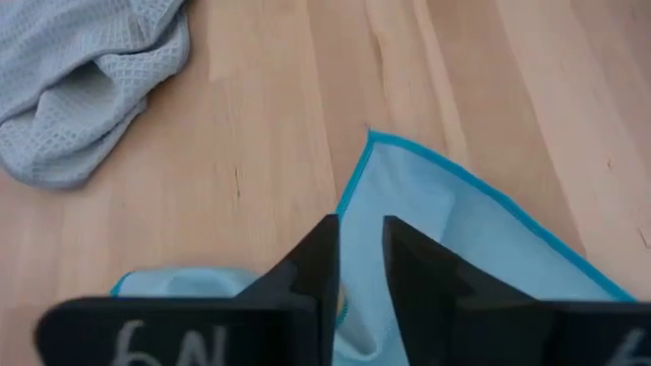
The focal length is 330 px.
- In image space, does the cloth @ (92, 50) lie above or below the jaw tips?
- above
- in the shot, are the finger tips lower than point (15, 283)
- no
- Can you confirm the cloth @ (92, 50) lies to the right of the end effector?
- no
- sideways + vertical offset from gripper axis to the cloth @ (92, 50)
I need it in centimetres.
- 21.7cm left / 6.5cm up
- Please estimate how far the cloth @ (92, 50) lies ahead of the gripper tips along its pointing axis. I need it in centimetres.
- 21.3cm
